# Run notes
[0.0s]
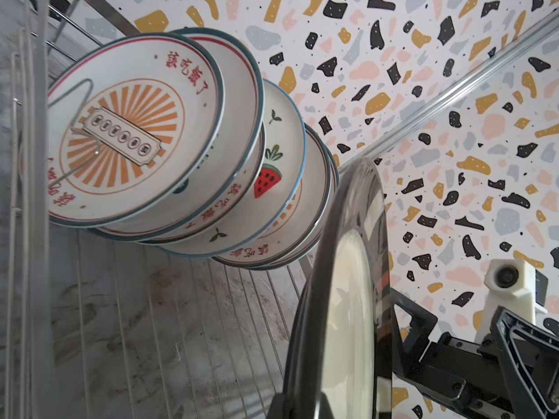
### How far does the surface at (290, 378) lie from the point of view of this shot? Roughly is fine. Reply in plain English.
It's roughly 8 cm from the lens.

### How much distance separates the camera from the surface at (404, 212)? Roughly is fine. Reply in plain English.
Depth: 79 cm.

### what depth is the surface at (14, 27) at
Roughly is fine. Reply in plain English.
Somewhere near 37 cm.

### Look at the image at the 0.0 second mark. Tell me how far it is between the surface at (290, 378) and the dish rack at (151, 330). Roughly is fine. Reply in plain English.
~26 cm

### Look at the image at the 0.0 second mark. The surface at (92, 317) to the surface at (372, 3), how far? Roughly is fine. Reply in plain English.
It's about 63 cm.

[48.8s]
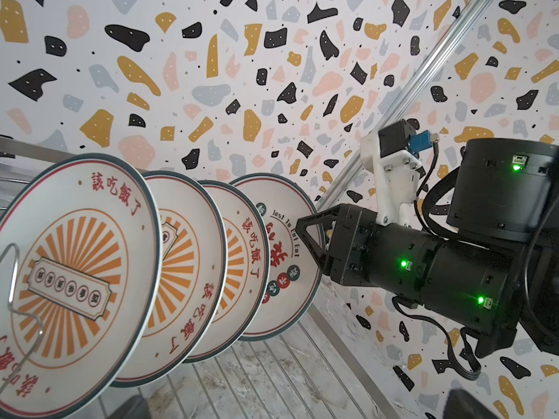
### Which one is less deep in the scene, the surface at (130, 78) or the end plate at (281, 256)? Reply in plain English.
Going with the end plate at (281, 256).

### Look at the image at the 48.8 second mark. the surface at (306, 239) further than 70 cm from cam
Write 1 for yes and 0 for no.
0

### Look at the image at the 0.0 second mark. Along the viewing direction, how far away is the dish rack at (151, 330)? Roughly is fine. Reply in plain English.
About 29 cm.

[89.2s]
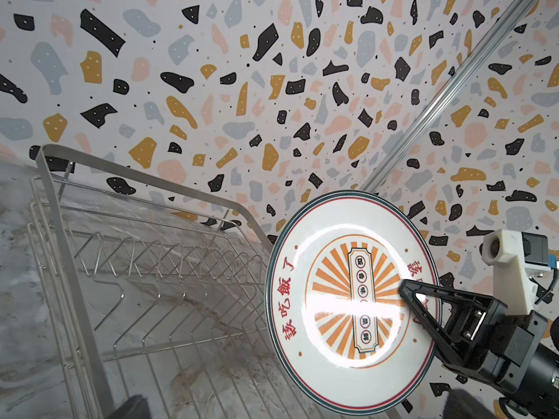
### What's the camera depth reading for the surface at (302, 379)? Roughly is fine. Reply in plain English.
22 cm.

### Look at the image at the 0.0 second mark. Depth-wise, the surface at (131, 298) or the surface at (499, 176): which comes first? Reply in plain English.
The surface at (131, 298) is the nearer one.

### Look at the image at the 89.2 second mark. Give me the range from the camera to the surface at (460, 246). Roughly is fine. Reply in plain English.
About 72 cm from the camera.

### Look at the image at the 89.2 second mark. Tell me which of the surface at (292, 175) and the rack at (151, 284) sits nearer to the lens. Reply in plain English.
The rack at (151, 284) is closer to the camera.

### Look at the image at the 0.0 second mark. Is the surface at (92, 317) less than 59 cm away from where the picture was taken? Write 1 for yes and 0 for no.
1

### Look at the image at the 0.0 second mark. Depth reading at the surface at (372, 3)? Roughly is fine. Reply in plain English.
It's about 58 cm away.

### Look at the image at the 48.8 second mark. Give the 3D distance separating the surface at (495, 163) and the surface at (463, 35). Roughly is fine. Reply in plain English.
~70 cm

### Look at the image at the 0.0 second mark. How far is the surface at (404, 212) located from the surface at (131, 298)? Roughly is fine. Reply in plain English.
I'd say 70 cm.

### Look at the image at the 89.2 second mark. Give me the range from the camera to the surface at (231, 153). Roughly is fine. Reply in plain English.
Its depth is about 64 cm.

